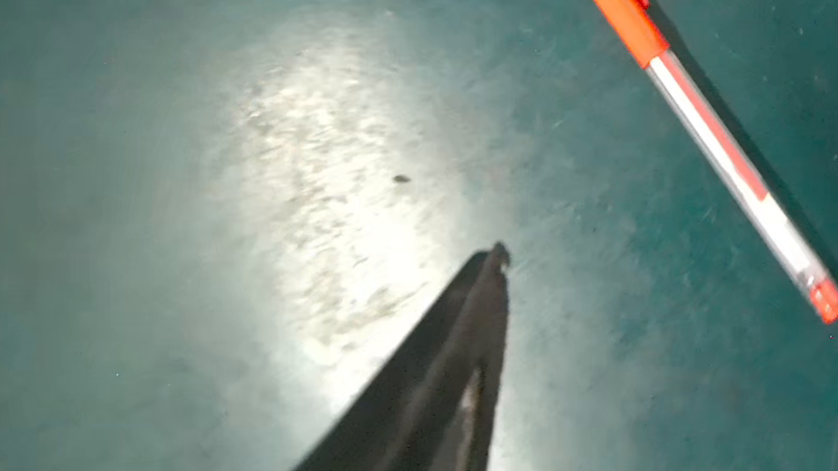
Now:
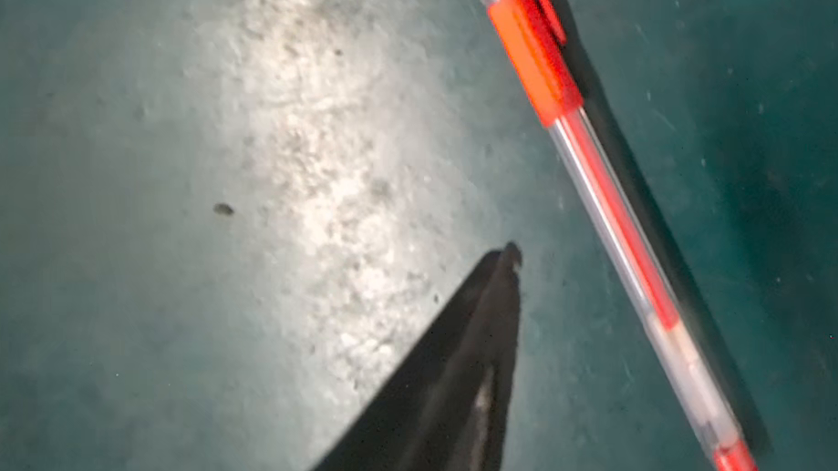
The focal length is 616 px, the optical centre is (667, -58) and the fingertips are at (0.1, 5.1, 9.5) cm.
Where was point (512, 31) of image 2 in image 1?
[610, 2]
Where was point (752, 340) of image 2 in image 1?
[824, 205]
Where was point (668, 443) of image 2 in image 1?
[772, 297]
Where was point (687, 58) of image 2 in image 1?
[740, 4]
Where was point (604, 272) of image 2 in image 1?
[704, 174]
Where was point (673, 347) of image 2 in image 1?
[766, 214]
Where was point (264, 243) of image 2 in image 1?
[435, 201]
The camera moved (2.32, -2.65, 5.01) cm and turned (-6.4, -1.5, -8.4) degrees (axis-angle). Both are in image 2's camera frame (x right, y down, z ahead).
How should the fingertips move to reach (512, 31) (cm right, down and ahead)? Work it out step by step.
In image 1: (610, 2)
Lens distortion: small
Corrected for the turn = (610, 2) rotated by (6.4, 1.5, 8.4) degrees = (623, -75)
Disparity in x = 623 − 512 = 111 px
Pixels from centre = 623 − 667 = -44 px
Depth = (focal length × move right − pixels from centre × move ahead) / disparity = (616 × 2.32 − (-44) × 5.01) / 111 = (1429.12 − (-220.44)) / 111 = 1649.56 / 111 = 14.9 cm
Right of the camera ≈ -3.7 cm
Down from the camera ≈ 2.0 cm
From the fingertips = (right, down, depth) − fingertips = (-3.7, 2.0, 14.9) − (0.1, 5.1, 9.5) = (-3.8, -3.1, 5.4) cm
Between the fingers? no
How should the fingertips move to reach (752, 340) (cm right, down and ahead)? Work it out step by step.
In image 1: (824, 205)
Lens distortion: small
Corrected for the turn = (824, 205) rotated by (6.4, 1.5, 8.4) degrees = (800, 149)
Disparity in y = 149 − 340 = -191 px
Pixels from centre = 149 − (-58) = 207 px
Depth = (focal length × move down − pixels from centre × move ahead) / disparity = (616 × (-2.65) − 207 × 5.01) / (-191) = (-1632.4 − 1037.07) / (-191) = -2669.47 / (-191) = 14.0 cm
Right of the camera ≈ 1.9 cm
Down from the camera ≈ 8.5 cm
From the fingertips = (right, down, depth) − fingertips = (1.9, 8.5, 14.0) − (0.1, 5.1, 9.5) = (1.8, 3.4, 4.5) cm
Between the fingers? no
